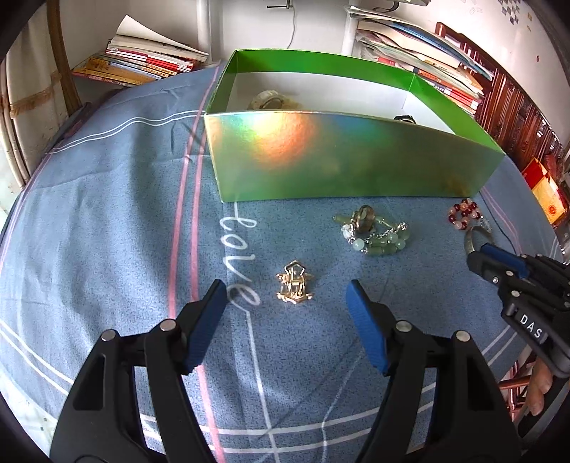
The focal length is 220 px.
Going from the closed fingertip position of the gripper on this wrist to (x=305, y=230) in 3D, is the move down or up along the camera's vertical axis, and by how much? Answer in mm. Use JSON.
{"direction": "up", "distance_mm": 32}

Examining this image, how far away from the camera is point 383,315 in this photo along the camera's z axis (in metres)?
0.082

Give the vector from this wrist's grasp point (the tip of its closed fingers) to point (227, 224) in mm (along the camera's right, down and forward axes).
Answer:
(-39, -36, 19)

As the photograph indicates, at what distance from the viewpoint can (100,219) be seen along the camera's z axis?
14.4cm

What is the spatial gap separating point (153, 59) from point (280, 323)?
0.495 metres

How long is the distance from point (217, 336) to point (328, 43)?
2.165ft

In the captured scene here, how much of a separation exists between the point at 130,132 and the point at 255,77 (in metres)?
0.180

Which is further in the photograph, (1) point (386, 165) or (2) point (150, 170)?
(2) point (150, 170)

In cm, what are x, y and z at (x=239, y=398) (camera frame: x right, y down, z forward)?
(-2.4, 9.1, 8.9)

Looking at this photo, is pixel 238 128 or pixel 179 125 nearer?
pixel 238 128

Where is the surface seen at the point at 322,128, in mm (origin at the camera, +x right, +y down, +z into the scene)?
(21, -54, 112)

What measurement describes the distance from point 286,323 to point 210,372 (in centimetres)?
5.2

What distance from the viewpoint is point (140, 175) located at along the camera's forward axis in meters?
0.170

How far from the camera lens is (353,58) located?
0.223m

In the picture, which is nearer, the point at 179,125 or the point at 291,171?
the point at 291,171

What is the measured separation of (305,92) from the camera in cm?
26.8

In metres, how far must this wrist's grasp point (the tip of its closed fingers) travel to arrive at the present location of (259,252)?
0.026

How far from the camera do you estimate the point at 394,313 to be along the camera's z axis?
4.69 inches

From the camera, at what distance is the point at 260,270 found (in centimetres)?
13.2

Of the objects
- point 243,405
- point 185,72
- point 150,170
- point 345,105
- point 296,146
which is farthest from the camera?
point 185,72

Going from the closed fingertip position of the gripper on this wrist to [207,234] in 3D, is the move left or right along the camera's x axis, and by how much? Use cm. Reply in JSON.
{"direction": "left", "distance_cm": 5.2}

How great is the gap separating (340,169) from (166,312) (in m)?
0.144

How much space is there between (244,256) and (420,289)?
4.89 inches

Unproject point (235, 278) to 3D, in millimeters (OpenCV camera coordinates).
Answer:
(-30, 32, 128)

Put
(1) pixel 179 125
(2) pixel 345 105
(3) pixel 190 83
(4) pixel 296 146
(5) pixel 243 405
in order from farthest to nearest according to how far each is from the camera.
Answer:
(3) pixel 190 83 → (2) pixel 345 105 → (1) pixel 179 125 → (4) pixel 296 146 → (5) pixel 243 405

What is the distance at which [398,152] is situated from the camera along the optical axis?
0.425 feet

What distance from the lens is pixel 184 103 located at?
0.843ft
